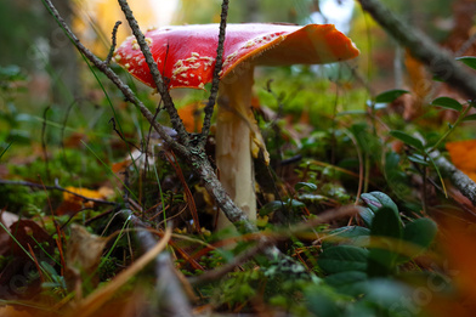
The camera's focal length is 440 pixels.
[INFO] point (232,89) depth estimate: 27.6 cm
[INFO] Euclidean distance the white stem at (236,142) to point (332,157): 10.3 cm
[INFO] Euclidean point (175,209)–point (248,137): 6.4 cm
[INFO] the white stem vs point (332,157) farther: point (332,157)
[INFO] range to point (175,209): 26.1 cm
